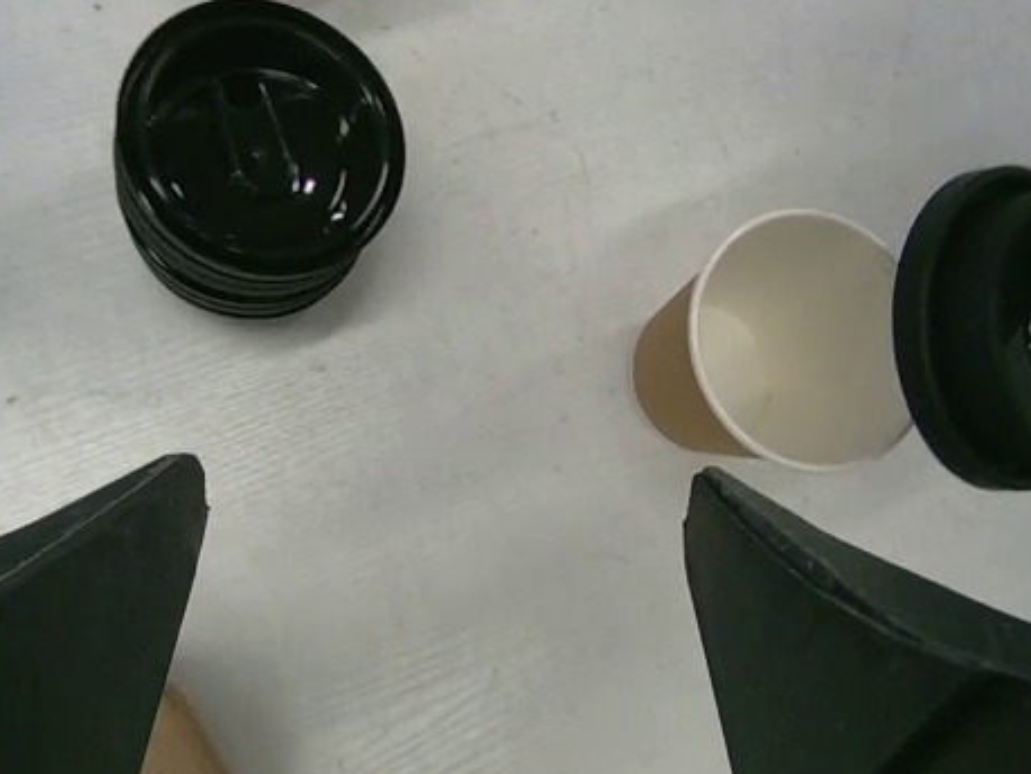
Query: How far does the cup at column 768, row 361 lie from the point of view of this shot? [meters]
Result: 0.383 m
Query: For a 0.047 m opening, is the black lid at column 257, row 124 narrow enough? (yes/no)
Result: No
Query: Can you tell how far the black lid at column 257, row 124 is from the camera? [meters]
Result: 0.276 m
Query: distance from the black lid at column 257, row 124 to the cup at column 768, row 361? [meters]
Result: 0.234 m
